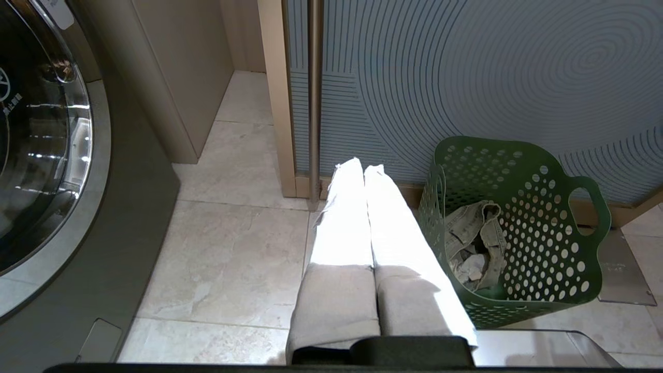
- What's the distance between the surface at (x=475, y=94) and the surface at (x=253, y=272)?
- 70.4 cm
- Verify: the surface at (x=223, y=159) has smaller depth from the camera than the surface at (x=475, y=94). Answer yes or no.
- no
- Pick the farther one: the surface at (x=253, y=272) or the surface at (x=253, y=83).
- the surface at (x=253, y=83)
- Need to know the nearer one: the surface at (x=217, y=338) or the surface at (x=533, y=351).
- the surface at (x=533, y=351)
